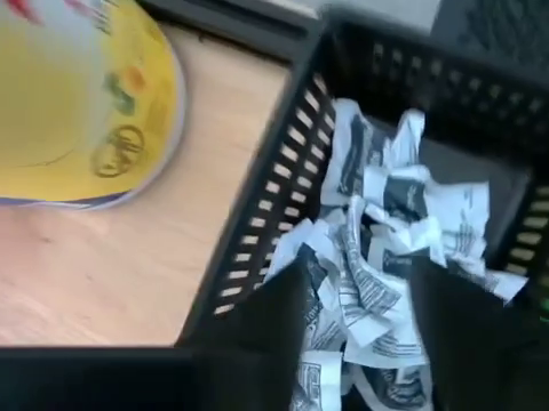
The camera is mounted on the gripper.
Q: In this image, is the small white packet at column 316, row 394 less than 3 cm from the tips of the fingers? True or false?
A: false
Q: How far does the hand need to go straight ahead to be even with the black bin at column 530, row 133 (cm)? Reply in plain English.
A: The gripper's remaining advance to be level with the black bin at column 530, row 133 is 3.8 cm.
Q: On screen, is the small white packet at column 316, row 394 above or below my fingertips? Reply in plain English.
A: The small white packet at column 316, row 394 appears below the fingertips in the image.
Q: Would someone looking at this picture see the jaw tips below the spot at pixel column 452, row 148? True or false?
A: True.
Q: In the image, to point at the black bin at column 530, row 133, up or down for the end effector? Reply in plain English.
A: In image space, the end effector points at the black bin at column 530, row 133 after moving up.
